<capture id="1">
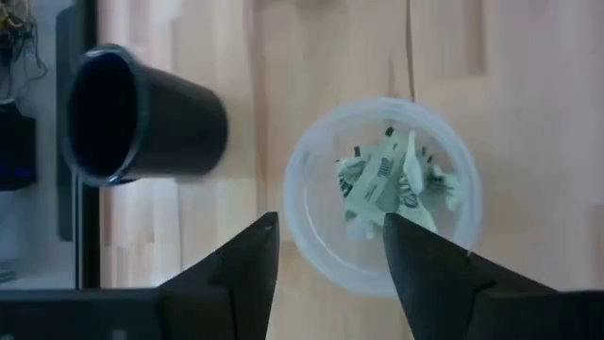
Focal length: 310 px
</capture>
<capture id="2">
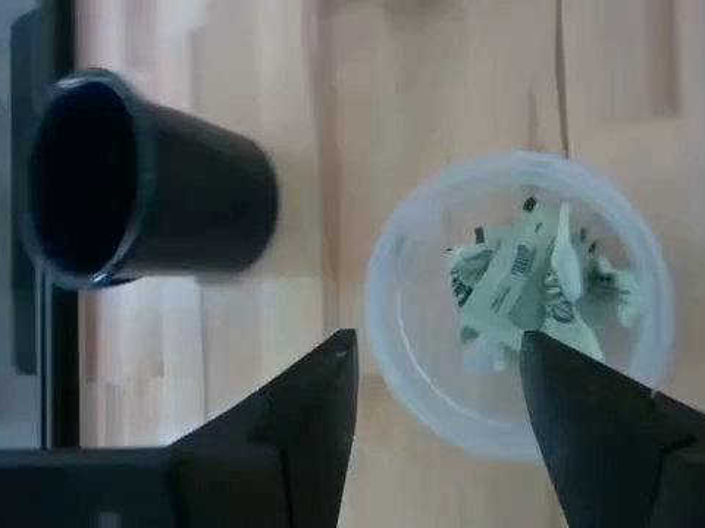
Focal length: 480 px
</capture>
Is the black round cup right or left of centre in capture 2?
Left.
